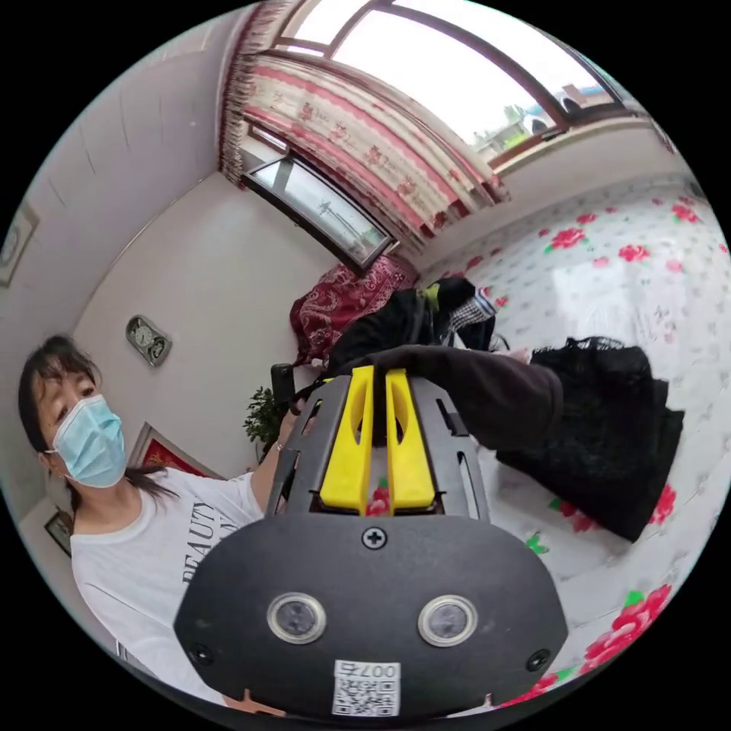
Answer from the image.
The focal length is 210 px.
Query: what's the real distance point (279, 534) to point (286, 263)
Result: 2547 mm.
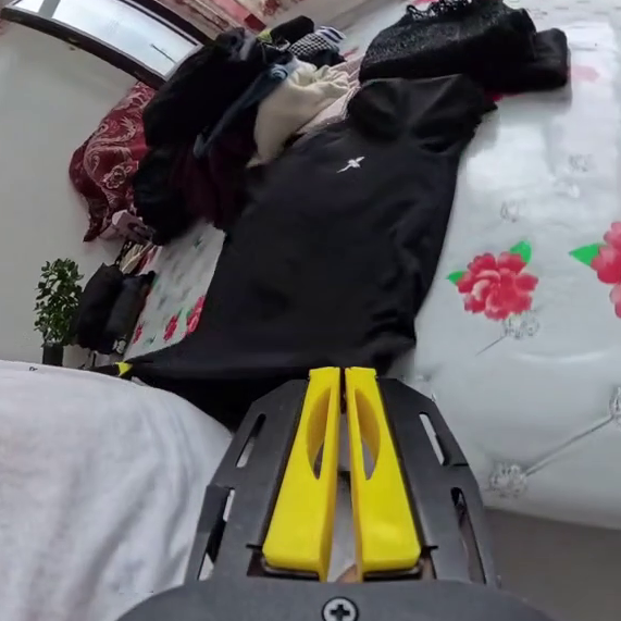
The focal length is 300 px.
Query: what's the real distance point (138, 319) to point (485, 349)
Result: 1274 mm.
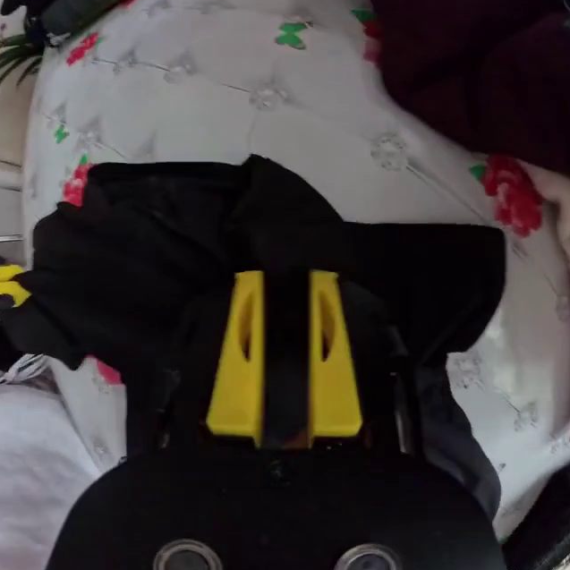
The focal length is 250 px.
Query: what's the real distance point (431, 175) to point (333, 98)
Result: 120 mm.
